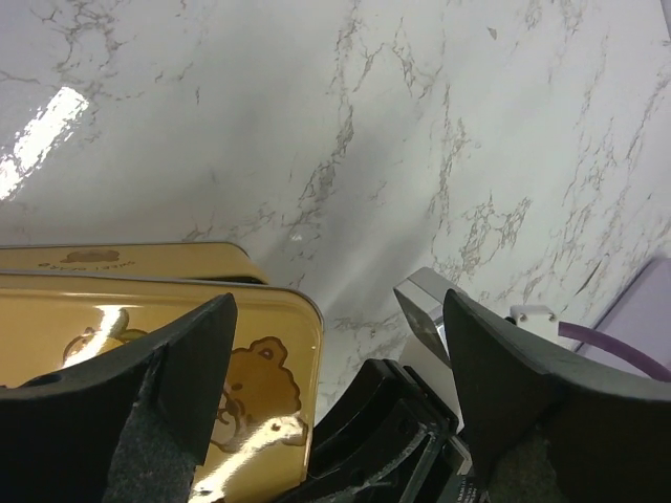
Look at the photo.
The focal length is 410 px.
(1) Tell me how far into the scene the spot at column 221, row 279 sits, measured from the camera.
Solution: 0.200 m.
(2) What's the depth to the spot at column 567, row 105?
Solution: 0.364 m.
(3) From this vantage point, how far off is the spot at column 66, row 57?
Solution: 0.202 m.
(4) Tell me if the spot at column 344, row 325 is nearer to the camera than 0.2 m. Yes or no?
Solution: No.
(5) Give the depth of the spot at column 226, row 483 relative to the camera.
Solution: 0.188 m.
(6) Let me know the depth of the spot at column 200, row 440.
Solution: 0.113 m.
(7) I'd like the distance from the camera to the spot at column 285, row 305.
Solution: 0.172 m.
